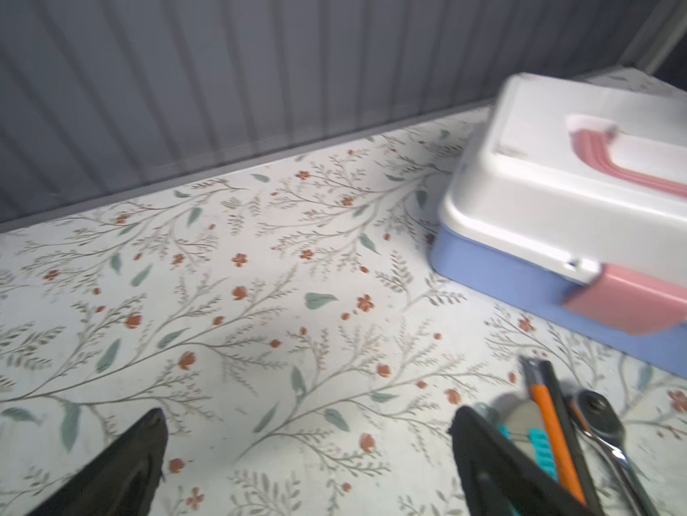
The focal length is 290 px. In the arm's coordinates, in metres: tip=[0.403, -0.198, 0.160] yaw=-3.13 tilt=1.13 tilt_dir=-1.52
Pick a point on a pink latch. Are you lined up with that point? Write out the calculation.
Pink latch: at (630, 302)
Going straight down, the gripper lands at: (322, 467)
Gap right in the picture ≈ 0.209 m
Gap up in the picture ≈ 0.077 m
Picture right, in the arm's axes = (cos(yaw), sin(yaw)) = (cos(-3.13), sin(-3.13)) = (-1.000, -0.012)
Picture up, in the arm's axes = (-sin(yaw), cos(yaw)) = (0.012, -1.000)
Move = gap right × picture right + gap up × picture up = 0.209 × (-1.000, -0.012) + 0.077 × (0.012, -1.000) = (-0.208, -0.080) m
New position = tip + move = (0.403, -0.198) + (-0.208, -0.080) = (0.195, -0.278) m
Length of the move = √((-0.208)² + (-0.080)²) = 0.223 m
Lined up (within 0.02 m)? 0.223 ≥ 0.02, so no
